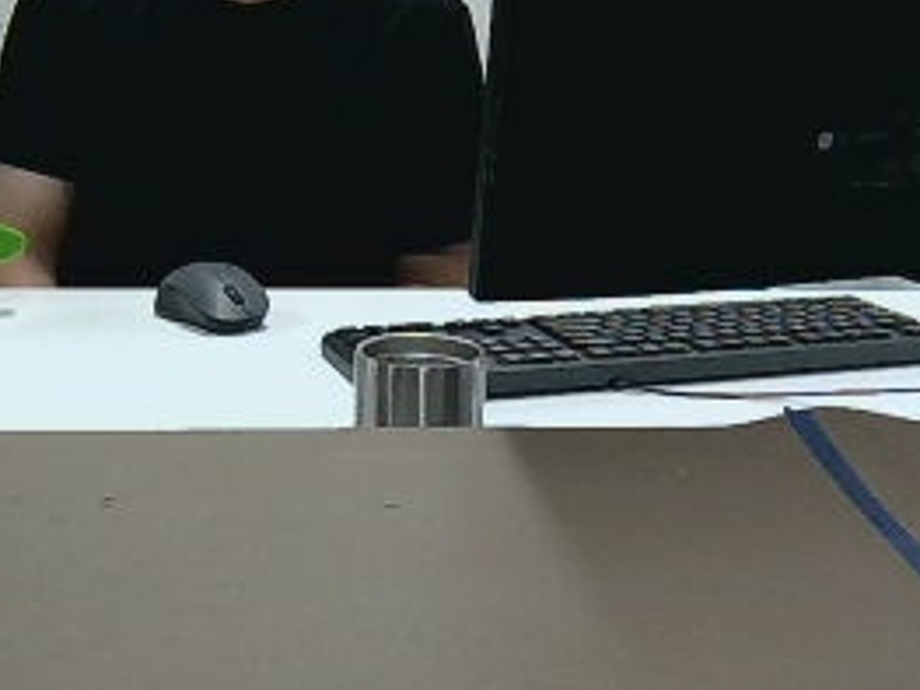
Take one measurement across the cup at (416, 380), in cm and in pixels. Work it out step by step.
Actual size ≈ 5.6 cm
Endpoints: (355, 380), (484, 380)
Apparent size = 484 - 355 = 129 px
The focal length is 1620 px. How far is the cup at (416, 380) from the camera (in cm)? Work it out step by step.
Distance from the camera = focal length * actual size / apparent size = 1620 * 5.6 / 129 = 70.3 cm
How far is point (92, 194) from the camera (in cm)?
138.7
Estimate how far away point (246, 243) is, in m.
1.387
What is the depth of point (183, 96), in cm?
136.8
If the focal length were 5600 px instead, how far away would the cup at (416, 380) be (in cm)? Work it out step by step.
Distance from the camera = focal length * actual size / apparent size = 5600 * 5.6 / 129 = 243.1 cm
